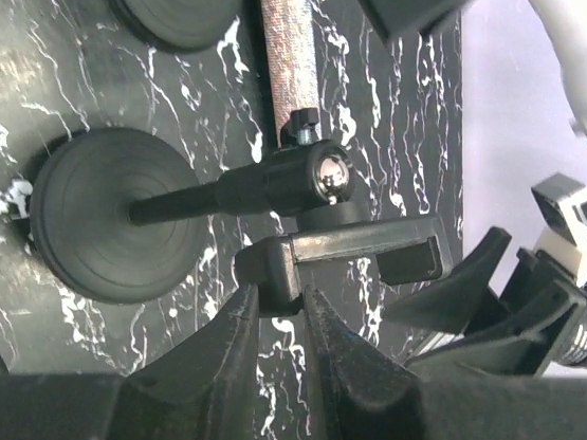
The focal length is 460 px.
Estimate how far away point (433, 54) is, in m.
0.571
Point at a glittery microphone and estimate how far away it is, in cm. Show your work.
Position in the image: (287, 16)
Opposite edges: (269, 60), (315, 55)
Size in the image = √((315 - 269)² + (60 - 55)²) = 46 px
Actual size ≈ 3.8 cm
Depth = focal length × actual size / size in the image = 460 × 3.8 / 46 = 38.0 cm
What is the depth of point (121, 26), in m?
0.299
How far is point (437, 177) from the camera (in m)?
0.639
